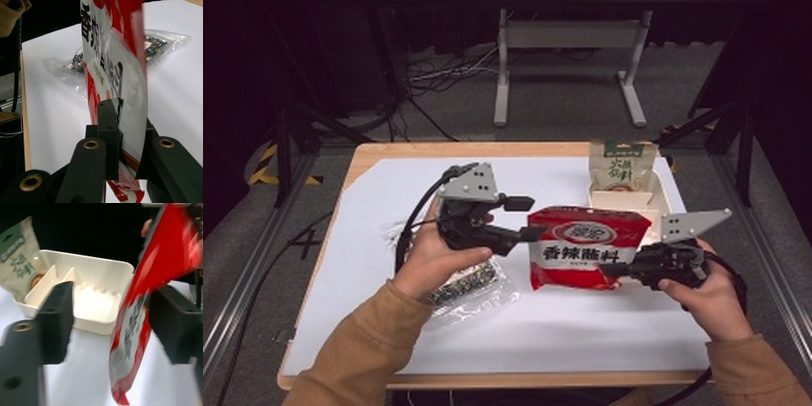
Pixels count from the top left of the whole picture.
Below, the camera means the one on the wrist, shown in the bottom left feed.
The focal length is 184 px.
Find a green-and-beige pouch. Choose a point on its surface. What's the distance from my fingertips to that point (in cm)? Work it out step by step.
Where the fingertips would meet: at (107, 296), depth ≈ 10.8 cm
Green-and-beige pouch: at (11, 262), depth ≈ 35.5 cm
Forward = object depth - fingertip depth = 35.5 - 10.8 = 24.7 cm
Right of the fingertips ≈ -17.6 cm
Down from the fingertips ≈ -7.7 cm
Straight-line distance = √(forward² + right² + down²) = √(24.7² + (-17.6)² + (-7.7)²) = 31.3 cm
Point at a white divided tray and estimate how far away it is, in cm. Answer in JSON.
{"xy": [98, 270], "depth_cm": 42.2}
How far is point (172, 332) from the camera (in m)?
0.086
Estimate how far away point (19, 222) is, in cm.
34.7
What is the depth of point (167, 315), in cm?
9.0
